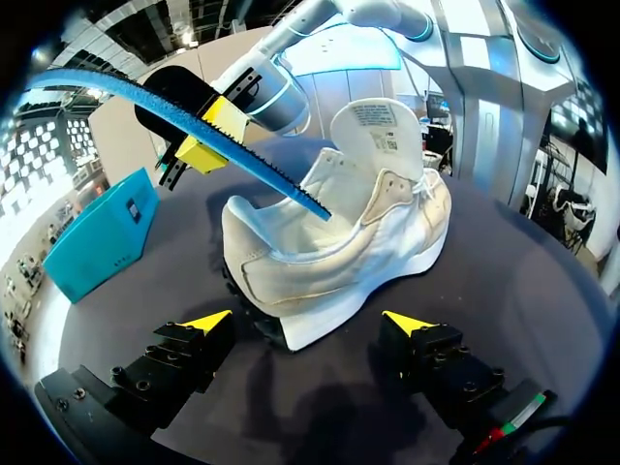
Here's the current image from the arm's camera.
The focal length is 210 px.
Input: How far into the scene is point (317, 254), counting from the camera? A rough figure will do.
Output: 0.12 m.
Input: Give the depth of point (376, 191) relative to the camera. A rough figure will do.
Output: 0.13 m.
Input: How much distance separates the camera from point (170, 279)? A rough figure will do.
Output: 0.25 m.
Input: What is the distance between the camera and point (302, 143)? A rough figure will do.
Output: 0.72 m.
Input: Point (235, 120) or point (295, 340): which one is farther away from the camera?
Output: Point (295, 340).
